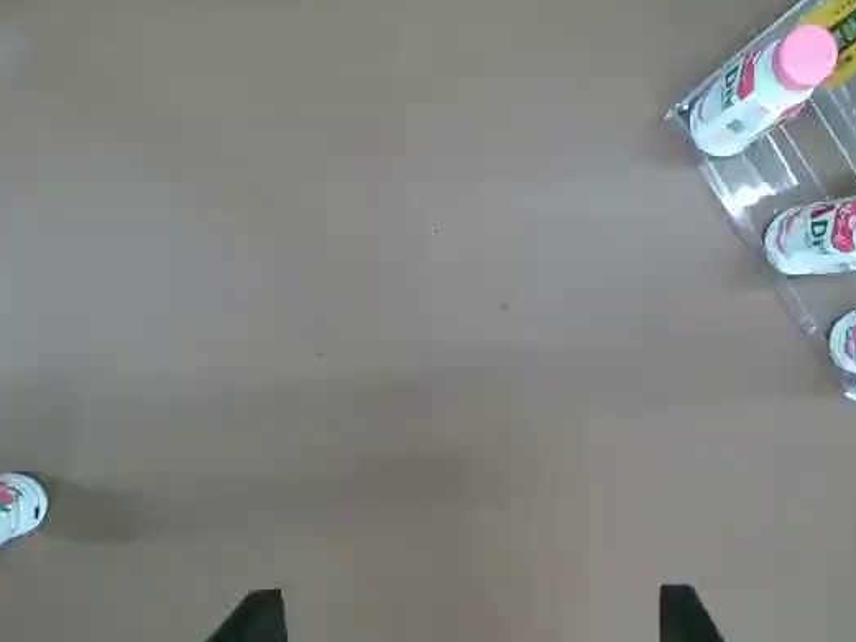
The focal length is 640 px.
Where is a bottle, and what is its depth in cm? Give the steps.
Pixel: (4, 513)
Opposite edges: (17, 472), (17, 537)
Size in pixels = 537 − 472 = 65 px
Physical size ≈ 6.7 cm
Distance = focal length × physical size / size in pixels = 640 × 6.7 / 65 = 66.0 cm
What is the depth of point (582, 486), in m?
0.673
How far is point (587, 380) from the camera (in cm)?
65.7
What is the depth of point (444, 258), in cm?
64.0
